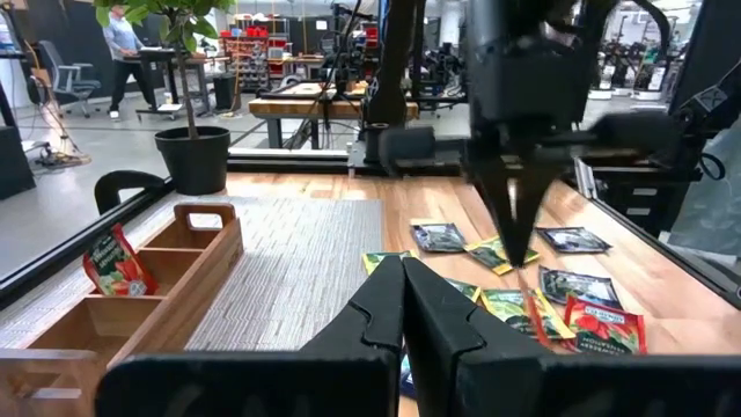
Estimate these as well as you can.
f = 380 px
**Question:** Robot self-check: advance 10 centimeters in gripper direction; still short of the red packet seen at 608,329?
[a] Yes
[b] No
**Answer:** a

**Question:** Move the end effector until it points at the red packet seen at 608,329 — how far in each direction, sideways and vertical?
[a] left 20.3 centimeters; down 16.1 centimeters
[b] right 20.3 centimeters; down 16.1 centimeters
[c] right 20.3 centimeters; up 16.1 centimeters
[d] left 20.3 centimeters; up 16.1 centimeters
**Answer:** b

**Question:** how much sideways and how much vertical for the gripper to target the wooden tray seen at 111,328
[a] left 22.6 centimeters; up 13.9 centimeters
[b] right 22.6 centimeters; down 13.9 centimeters
[c] right 22.6 centimeters; up 13.9 centimeters
[d] left 22.6 centimeters; down 13.9 centimeters
**Answer:** d

**Question:** Going 10 centimeters along the direction the fingers point: short of the wooden tray seen at 111,328 still?
[a] Yes
[b] No
**Answer:** a

